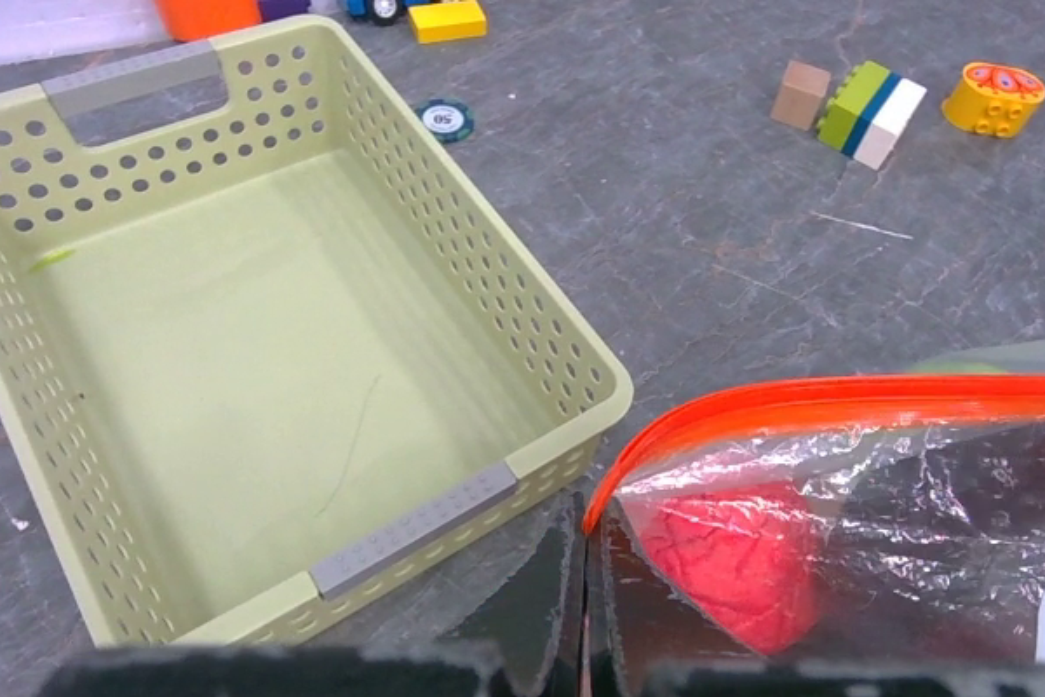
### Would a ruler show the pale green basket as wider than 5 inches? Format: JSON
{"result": true}

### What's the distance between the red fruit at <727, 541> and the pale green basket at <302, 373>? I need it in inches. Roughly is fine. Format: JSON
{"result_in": 11}

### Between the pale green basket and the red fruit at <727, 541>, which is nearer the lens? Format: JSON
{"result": "red fruit"}

